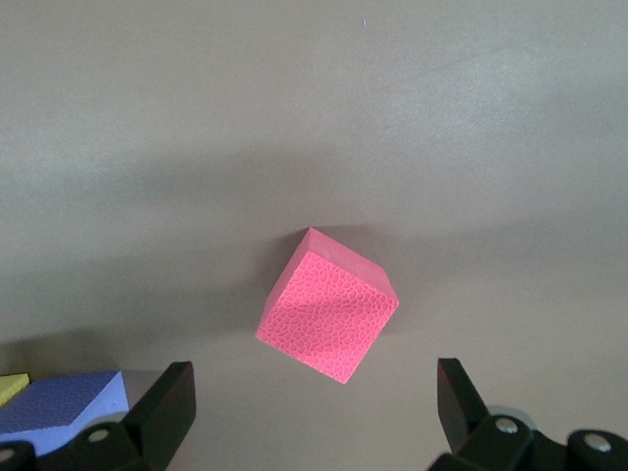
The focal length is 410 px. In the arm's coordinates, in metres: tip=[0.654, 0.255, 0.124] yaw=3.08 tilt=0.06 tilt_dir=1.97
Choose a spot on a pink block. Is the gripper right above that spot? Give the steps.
Pink block: pixel (333, 299)
Going straight down, the gripper lands at: (319, 304)
Gap right in the picture ≈ 0.008 m
Gap up in the picture ≈ 0.002 m
Picture right, in the arm's axes = (cos(yaw), sin(yaw)) = (cos(3.08), sin(3.08)) = (-0.998, 0.062)
Picture up, in the arm's axes = (-sin(yaw), cos(yaw)) = (-0.062, -0.998)
Move = gap right * picture right + gap up * picture up = 0.008 * (-0.998, 0.062) + 0.002 * (-0.062, -0.998) = (-0.008, -0.002) m
New position = tip + move = (0.654, 0.255) + (-0.008, -0.002) = (0.646, 0.253) m
Length of the move = sqrt((-0.008)^2 + (-0.002)^2) = 0.008 m
Lined up (within 0.02 m)? 0.008 < 0.02, so yes
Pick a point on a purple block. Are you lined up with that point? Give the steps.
Purple block: pixel (53, 409)
Going straight down, the gripper lands at: (319, 304)
Gap right in the picture ≈ -0.168 m
Gap up in the picture ≈ -0.073 m
Picture right, in the arm's axes = (cos(yaw), sin(yaw)) = (cos(3.08), sin(3.08)) = (-0.998, 0.062)
Picture up, in the arm's axes = (-sin(yaw), cos(yaw)) = (-0.062, -0.998)
Move = gap right * picture right + gap up * picture up = -0.168 * (-0.998, 0.062) + (-0.073) * (-0.062, -0.998) = (0.172, 0.062) m
New position = tip + move = (0.654, 0.255) + (0.172, 0.062) = (0.826, 0.317) m
Length of the move = sqrt(0.172^2 + 0.062^2) = 0.183 m
Lined up (within 0.02 m)? 0.183 >= 0.02, so no
